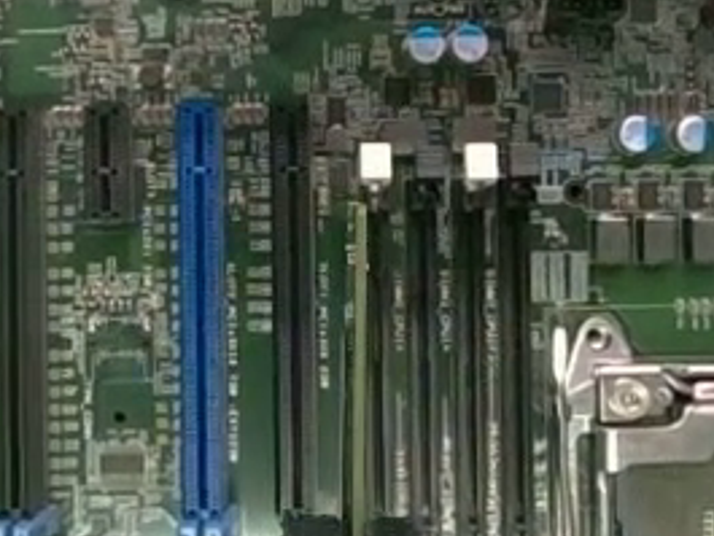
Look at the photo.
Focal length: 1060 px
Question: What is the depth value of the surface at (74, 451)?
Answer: 242 millimetres

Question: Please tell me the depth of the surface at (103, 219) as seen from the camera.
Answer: 234 millimetres

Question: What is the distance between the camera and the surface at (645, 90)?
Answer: 239 millimetres

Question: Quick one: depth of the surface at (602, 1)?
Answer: 235 millimetres

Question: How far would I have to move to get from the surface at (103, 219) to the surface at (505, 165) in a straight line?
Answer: 88 millimetres

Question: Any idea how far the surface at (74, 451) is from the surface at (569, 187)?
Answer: 126 millimetres

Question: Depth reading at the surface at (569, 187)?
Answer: 240 millimetres

